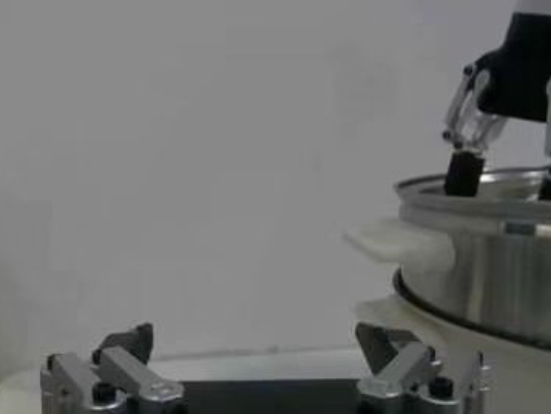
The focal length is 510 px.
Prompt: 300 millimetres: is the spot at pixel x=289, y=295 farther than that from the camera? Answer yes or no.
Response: yes

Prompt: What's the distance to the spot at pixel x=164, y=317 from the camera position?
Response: 635 millimetres

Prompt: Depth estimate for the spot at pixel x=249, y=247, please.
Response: 635 millimetres

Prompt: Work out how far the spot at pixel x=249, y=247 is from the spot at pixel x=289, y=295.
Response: 80 millimetres

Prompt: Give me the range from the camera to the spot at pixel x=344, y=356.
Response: 625 millimetres

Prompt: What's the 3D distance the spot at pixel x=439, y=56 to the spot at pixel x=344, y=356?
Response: 376 millimetres

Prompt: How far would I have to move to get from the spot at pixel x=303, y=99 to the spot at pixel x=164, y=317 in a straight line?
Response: 320 millimetres

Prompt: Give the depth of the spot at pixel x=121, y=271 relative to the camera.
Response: 622 millimetres

